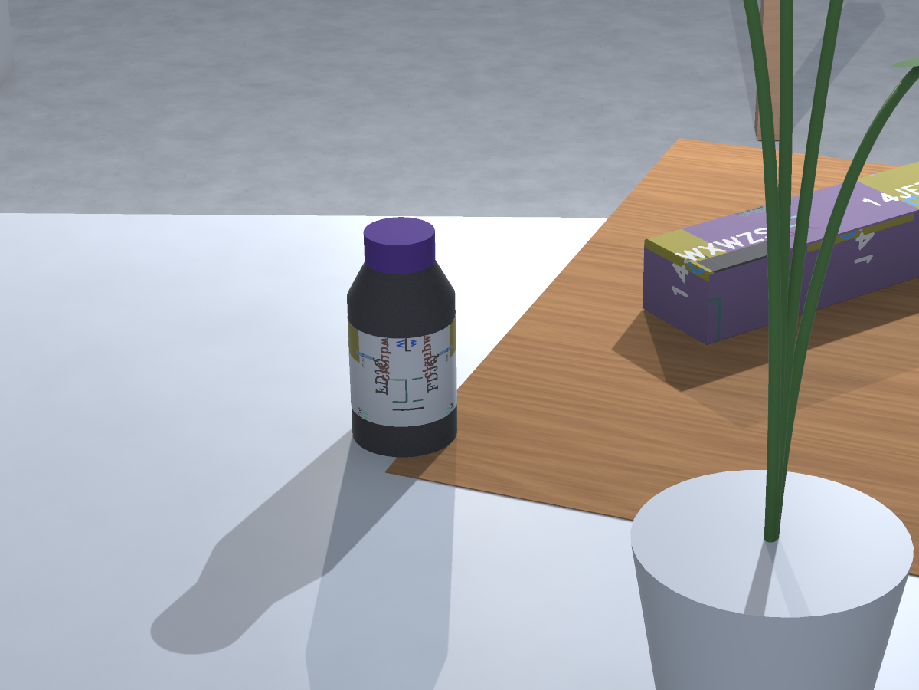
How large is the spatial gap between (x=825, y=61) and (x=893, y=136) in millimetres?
2765

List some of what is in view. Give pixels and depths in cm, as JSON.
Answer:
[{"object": "bottle", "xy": [402, 343], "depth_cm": 88.0}]

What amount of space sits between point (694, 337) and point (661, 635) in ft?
1.124

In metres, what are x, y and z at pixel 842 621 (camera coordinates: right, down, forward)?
(0.118, 0.085, 0.649)

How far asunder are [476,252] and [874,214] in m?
0.206

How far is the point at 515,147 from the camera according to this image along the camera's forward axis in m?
3.299

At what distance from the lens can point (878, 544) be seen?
681mm

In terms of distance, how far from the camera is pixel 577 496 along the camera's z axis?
2.862ft

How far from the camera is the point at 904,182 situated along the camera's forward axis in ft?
3.536

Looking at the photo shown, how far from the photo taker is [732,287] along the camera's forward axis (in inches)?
39.04

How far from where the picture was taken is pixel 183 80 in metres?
3.611

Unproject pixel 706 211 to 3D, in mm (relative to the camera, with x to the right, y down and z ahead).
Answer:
(135, -73, 1145)

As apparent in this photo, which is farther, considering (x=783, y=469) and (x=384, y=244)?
(x=384, y=244)

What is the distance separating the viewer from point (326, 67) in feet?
12.005

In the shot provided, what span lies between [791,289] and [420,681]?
0.690 ft

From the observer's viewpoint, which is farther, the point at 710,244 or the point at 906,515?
the point at 710,244

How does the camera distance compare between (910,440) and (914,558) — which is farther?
(910,440)

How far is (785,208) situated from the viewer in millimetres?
638
